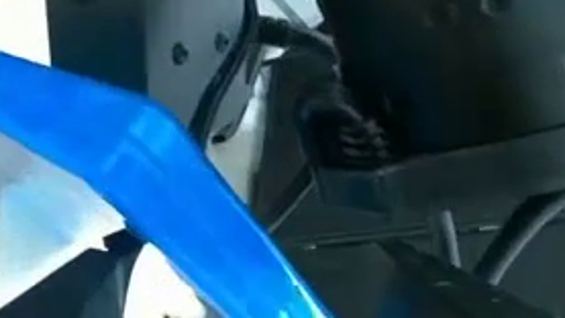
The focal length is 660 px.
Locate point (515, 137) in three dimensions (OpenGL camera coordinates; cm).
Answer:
(3.3, 0.3, -10.0)

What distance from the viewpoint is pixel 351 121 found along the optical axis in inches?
4.56

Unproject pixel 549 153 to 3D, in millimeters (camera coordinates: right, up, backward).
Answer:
(37, 1, -99)

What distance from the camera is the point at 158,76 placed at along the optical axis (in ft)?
0.477

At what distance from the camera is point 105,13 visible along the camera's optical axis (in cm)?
14.2

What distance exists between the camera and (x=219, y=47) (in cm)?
16.5

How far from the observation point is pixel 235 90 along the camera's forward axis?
173 mm

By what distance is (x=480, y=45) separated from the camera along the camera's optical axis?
0.098 meters

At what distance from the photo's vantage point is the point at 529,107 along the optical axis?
0.099 m

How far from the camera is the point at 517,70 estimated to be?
98mm

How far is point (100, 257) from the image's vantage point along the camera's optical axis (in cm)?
9.3
